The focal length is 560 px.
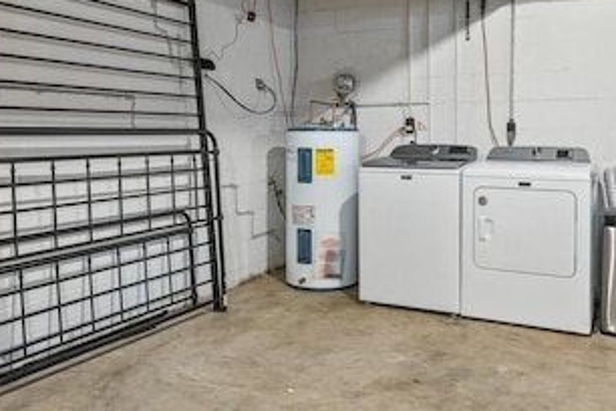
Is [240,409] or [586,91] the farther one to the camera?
[586,91]

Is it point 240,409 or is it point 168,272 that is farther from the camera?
point 168,272

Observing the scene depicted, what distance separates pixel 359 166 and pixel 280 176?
3.02ft

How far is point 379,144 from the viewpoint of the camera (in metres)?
4.34

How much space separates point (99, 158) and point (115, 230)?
42 centimetres

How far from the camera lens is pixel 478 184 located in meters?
3.19

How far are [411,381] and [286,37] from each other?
2.99 meters

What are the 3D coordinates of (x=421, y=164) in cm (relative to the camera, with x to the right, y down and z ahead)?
(71, -26, 343)

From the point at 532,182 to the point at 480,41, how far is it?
134 cm

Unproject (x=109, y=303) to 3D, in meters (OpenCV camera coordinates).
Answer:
(-1.04, 0.50, 3.20)

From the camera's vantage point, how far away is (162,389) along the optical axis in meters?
2.59

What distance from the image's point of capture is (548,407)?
229 centimetres

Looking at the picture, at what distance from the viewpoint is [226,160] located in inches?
158

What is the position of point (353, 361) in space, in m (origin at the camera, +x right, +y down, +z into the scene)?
(0.23, 0.74, 2.81)

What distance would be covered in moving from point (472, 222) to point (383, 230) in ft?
1.88

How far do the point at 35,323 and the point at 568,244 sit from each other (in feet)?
8.85

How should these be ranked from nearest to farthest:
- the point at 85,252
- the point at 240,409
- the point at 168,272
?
the point at 240,409, the point at 85,252, the point at 168,272

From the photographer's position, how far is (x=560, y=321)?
3.05m

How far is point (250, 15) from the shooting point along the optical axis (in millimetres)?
4127

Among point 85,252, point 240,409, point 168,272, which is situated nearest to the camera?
point 240,409

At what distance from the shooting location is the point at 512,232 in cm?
311

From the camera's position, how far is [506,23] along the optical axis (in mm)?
3729
